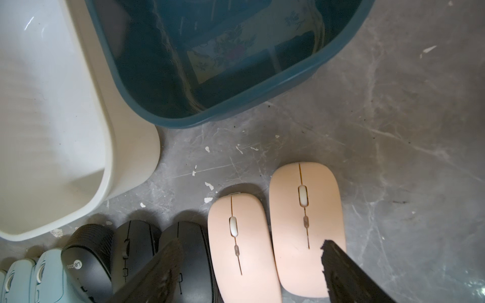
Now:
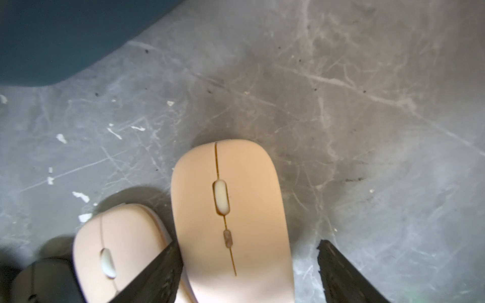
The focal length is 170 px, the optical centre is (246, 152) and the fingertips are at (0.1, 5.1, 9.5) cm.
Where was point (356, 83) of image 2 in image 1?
[403, 137]
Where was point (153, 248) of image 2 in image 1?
[261, 221]
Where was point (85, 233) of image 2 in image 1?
[218, 206]
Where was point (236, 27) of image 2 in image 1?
[325, 97]
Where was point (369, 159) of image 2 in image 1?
[411, 189]
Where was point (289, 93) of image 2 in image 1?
[355, 138]
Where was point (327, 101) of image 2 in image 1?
[382, 146]
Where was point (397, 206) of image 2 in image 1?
[434, 227]
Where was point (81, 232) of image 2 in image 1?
[215, 205]
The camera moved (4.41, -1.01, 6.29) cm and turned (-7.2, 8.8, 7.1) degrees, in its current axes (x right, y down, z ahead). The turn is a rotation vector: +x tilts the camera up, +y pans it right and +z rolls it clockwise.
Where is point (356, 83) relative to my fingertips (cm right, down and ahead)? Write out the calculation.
Same point in image 1: (403, 137)
Lens distortion: small, but non-square pixels can throw off triangulation
Estimated depth ≈ 9.0 cm
Right of the camera ≈ 5.8 cm
Down from the camera ≈ -3.4 cm
From the fingertips = (right, down, depth) - fingertips = (5.8, -3.4, 9.0) - (0.1, 5.1, 9.5) = (5.7, -8.5, -0.5) cm
Between the fingers? no
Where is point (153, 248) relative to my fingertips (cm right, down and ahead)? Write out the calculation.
Same point in image 1: (261, 221)
Lens distortion: small
With the camera's turn undone = (261, 221) rotated by (7.2, -8.8, -7.1) degrees = (242, 196)
Shift in x = 242 - 153 = 89 px
Pixels from centre = 242 - 246 = -4 px
Depth = (focal length * move right - pixels from centre * move ahead) / shift = (170 * 4.41 - (-4) * 6.29) / 89 = (749.7 - (-25.16)) / 89 = 774.86 / 89 = 8.7 cm
Right of the camera ≈ -4.8 cm
Down from the camera ≈ 4.6 cm
From the fingertips = (right, down, depth) - fingertips = (-4.8, 4.6, 8.7) - (0.1, 5.1, 9.5) = (-4.9, -0.5, -0.8) cm
Between the fingers? maybe
